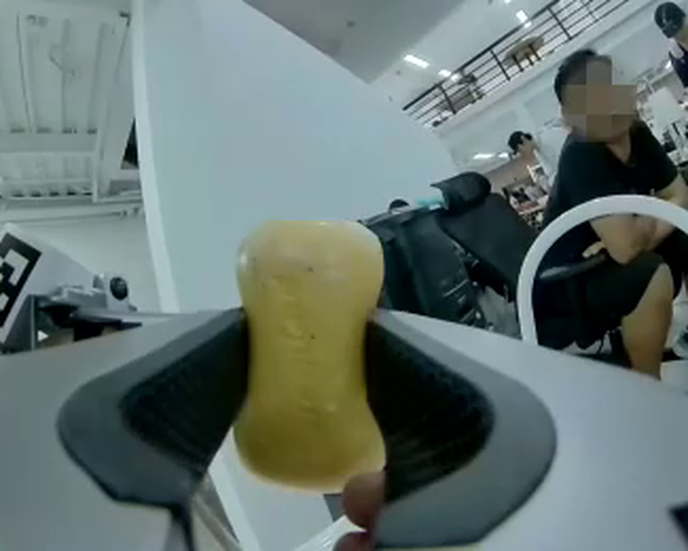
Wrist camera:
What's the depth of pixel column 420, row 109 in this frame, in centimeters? 620.1 centimeters
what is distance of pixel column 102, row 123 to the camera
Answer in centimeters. 189.0 centimeters
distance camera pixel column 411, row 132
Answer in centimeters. 346.1 centimeters
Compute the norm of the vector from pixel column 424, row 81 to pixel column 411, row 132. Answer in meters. 3.630 meters
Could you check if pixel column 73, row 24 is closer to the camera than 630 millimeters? no
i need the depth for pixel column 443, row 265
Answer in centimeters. 195.5 centimeters
